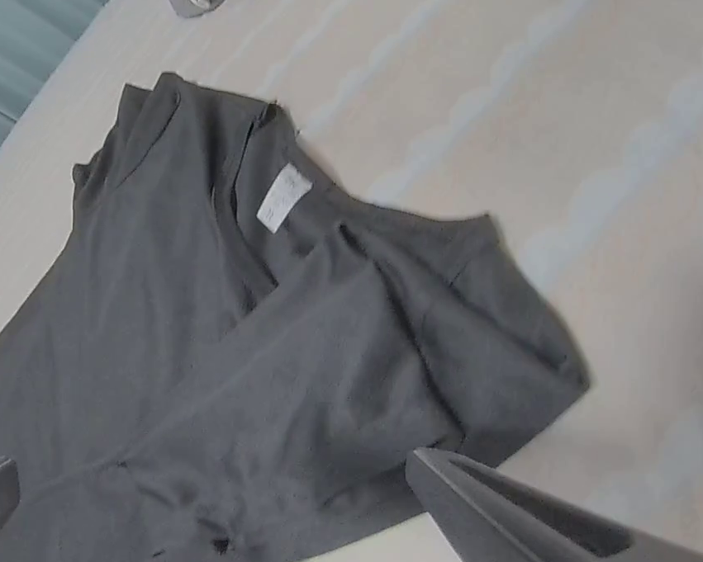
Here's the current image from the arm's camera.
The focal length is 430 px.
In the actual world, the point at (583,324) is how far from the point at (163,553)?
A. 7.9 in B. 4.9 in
A. 7.9 in
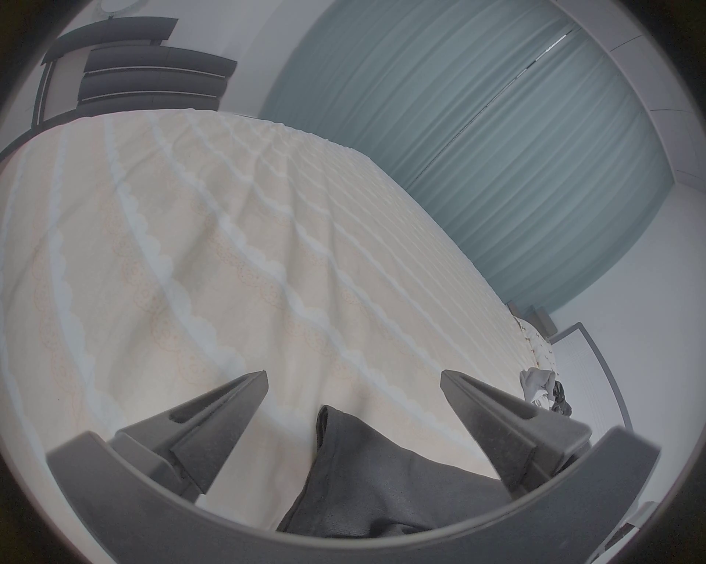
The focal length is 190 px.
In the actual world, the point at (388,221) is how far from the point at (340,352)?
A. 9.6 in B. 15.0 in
B. 15.0 in
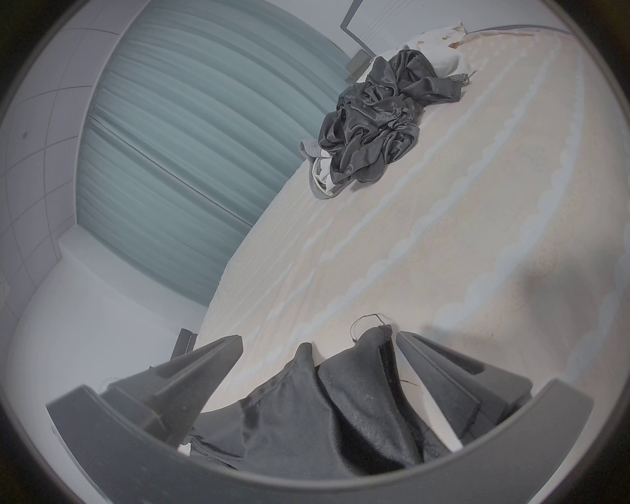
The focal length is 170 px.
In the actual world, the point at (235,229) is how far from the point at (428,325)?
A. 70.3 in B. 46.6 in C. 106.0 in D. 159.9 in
A. 70.3 in
